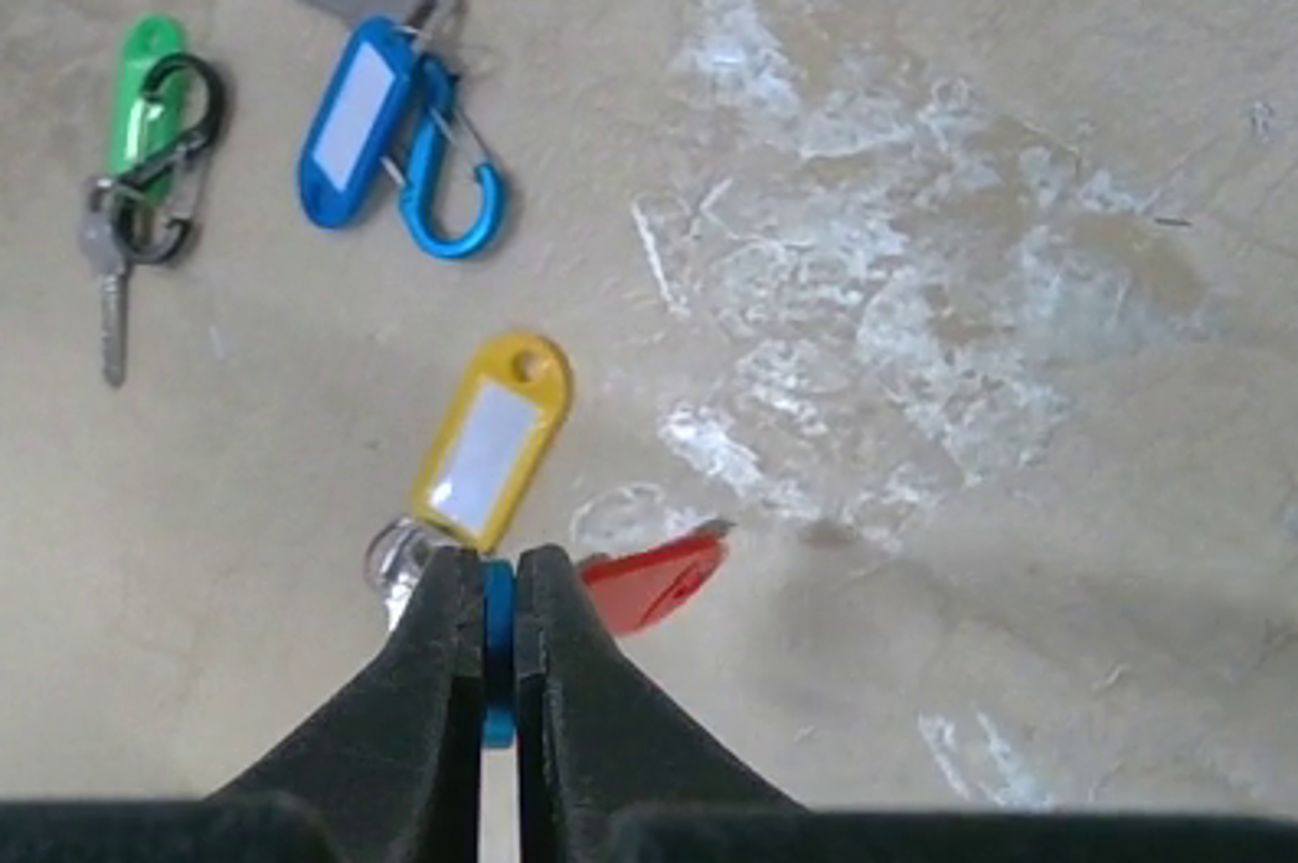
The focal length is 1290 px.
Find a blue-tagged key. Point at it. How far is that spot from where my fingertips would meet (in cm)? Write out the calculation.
Where the fingertips would meet: at (502, 575), depth ≈ 15.0 cm
Blue-tagged key: at (371, 93), depth ≈ 26.5 cm
Forward = object depth − fingertip depth = 26.5 − 15.0 = 11.5 cm
Right of the fingertips ≈ -2.8 cm
Down from the fingertips ≈ -8.7 cm
Straight-line distance = √(forward² + right² + down²) = √(11.5² + (-2.8)² + (-8.7)²) = 14.7 cm
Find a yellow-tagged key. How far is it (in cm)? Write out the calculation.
Location: (508, 406)
Edges: (447, 531), (543, 338)
Size in the image = √((543 − 447)² + (531 − 338)²) = 216 px
Actual size ≈ 4.4 cm
Depth = focal length × actual size ÷ size in the image = 1290 × 4.4 ÷ 216 = 26.3 cm
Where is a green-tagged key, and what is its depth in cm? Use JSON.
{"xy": [145, 125], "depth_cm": 31.1}
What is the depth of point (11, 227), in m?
0.347
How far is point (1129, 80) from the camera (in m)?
0.197
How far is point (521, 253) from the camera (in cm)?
25.7
